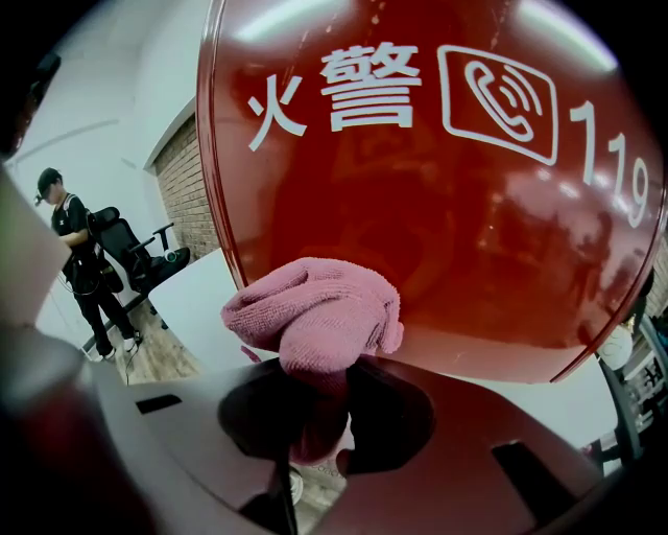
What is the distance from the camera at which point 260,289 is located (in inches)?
3.53

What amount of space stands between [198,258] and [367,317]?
1.847 meters

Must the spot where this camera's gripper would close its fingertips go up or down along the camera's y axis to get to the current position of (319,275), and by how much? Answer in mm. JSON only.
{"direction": "up", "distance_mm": 52}

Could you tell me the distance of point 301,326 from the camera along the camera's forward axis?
7.6 centimetres

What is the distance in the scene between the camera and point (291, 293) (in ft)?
0.276

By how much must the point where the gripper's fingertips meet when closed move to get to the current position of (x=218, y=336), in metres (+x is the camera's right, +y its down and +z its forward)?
(-0.138, 0.027, 0.063)

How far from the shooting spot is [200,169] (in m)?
0.737

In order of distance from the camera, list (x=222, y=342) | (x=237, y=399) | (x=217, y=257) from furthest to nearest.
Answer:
(x=217, y=257) → (x=222, y=342) → (x=237, y=399)

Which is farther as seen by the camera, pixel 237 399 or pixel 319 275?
pixel 319 275

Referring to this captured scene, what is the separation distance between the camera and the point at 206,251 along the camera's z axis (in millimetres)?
1176

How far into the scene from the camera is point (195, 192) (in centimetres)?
86.2

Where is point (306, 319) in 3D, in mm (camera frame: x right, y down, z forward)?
(-13, 23, 78)

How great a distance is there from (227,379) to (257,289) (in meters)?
0.051

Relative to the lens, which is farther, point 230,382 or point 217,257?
point 217,257

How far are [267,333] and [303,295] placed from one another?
0.106ft

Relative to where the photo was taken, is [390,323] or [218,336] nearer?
[390,323]

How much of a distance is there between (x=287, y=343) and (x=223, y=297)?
21.2 centimetres

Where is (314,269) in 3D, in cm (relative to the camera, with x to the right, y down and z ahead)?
(-1.0, -0.3, 9.4)

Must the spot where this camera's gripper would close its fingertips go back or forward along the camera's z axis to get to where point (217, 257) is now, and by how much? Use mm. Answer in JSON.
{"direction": "forward", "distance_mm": 212}

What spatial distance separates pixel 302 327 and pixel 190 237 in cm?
178.0

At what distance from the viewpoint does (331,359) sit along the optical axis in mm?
69

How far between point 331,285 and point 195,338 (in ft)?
0.701

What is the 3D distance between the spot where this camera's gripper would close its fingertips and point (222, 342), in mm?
145

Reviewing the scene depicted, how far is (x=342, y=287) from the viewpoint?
0.084 metres

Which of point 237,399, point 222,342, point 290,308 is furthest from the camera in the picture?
point 222,342

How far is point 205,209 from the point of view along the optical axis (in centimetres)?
90.5

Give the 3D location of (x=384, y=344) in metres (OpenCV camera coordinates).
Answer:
(0.033, 0.044, 0.092)
